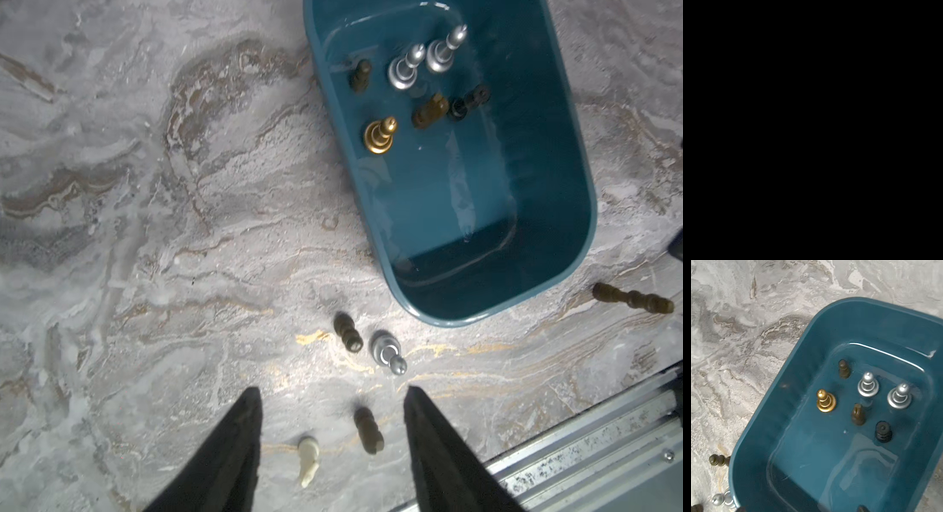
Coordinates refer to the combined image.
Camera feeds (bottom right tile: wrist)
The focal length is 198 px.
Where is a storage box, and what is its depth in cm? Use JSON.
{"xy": [880, 321], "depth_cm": 22.2}
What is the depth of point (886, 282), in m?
0.288
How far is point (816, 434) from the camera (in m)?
0.251
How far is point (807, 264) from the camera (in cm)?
34.5
